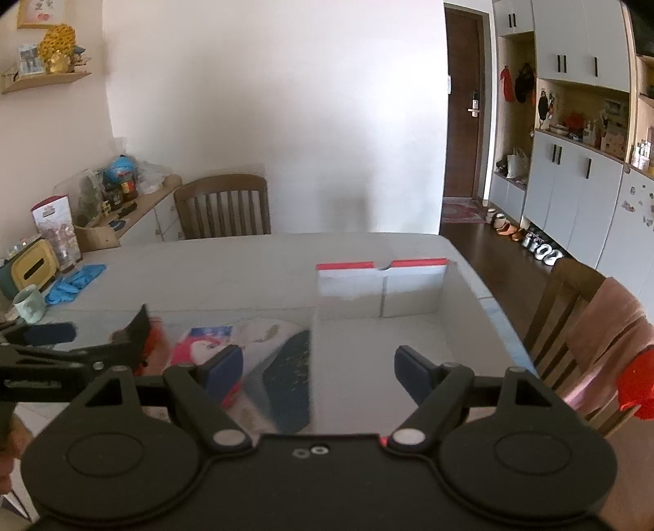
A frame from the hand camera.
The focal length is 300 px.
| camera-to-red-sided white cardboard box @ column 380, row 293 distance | 468 mm |
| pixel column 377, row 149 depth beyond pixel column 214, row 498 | 1244 mm |
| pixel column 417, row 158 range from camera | 1300 mm |
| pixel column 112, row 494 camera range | 33 mm |
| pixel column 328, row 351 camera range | 442 mm |
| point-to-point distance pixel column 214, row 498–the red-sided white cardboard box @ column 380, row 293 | 444 mm |
